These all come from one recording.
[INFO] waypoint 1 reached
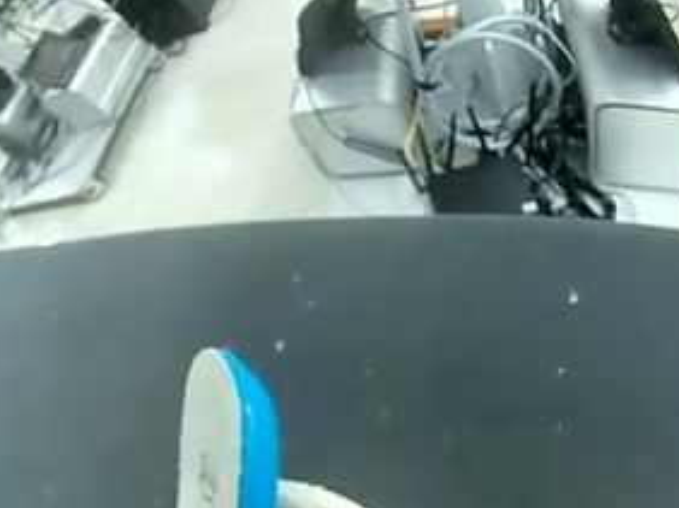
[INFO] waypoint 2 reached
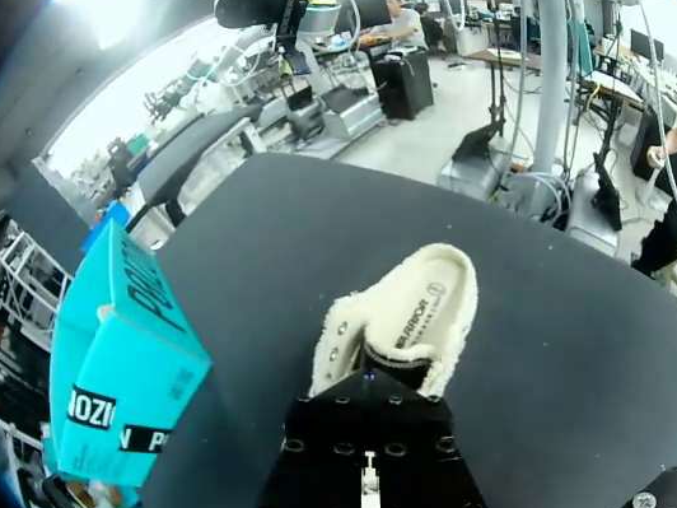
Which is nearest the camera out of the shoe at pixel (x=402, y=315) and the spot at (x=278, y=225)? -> the shoe at pixel (x=402, y=315)
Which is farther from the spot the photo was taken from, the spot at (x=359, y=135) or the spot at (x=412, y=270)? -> the spot at (x=359, y=135)
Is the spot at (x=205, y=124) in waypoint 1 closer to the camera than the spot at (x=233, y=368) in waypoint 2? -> no
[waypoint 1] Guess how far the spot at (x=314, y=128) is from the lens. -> 38.9 inches
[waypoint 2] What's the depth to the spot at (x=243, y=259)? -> 15.6 inches
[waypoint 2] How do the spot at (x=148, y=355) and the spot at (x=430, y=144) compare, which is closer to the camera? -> the spot at (x=148, y=355)
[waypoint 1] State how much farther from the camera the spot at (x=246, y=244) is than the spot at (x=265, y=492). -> 6.5 inches
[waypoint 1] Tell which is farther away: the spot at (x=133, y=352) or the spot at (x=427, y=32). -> the spot at (x=427, y=32)
